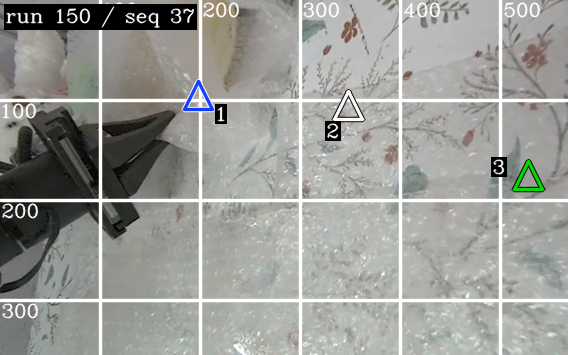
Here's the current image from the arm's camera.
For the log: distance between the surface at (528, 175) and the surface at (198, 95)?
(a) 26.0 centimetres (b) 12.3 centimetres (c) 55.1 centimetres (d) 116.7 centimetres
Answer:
(a) 26.0 centimetres
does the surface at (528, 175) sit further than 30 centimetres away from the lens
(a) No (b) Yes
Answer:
(a) No
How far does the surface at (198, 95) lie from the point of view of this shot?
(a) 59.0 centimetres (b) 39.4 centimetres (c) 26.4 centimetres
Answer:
(b) 39.4 centimetres
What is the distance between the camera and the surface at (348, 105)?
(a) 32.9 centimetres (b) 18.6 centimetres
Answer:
(a) 32.9 centimetres
